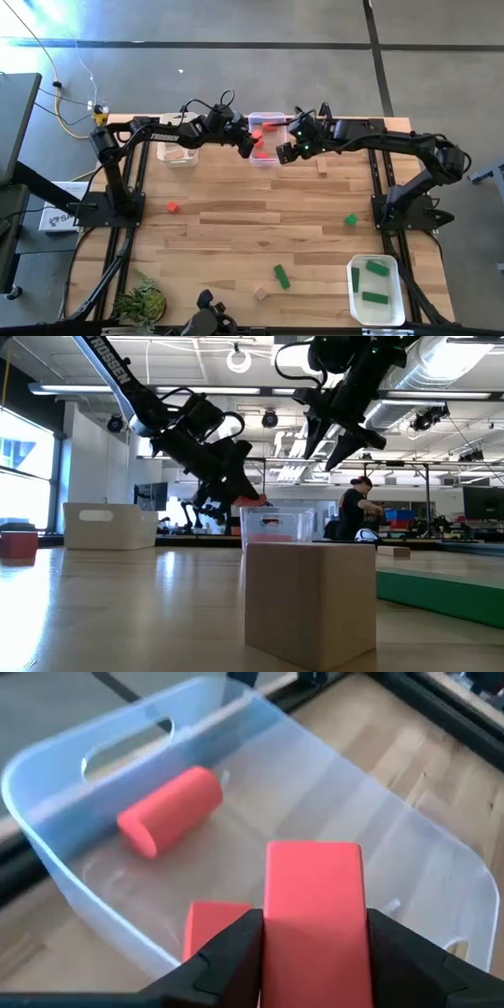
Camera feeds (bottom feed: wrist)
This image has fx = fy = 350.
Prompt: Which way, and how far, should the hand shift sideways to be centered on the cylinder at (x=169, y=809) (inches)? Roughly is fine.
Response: Around 3 inches left.

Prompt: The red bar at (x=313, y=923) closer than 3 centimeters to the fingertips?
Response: Yes.

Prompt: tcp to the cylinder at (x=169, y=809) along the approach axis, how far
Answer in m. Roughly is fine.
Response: Approx. 0.10 meters.

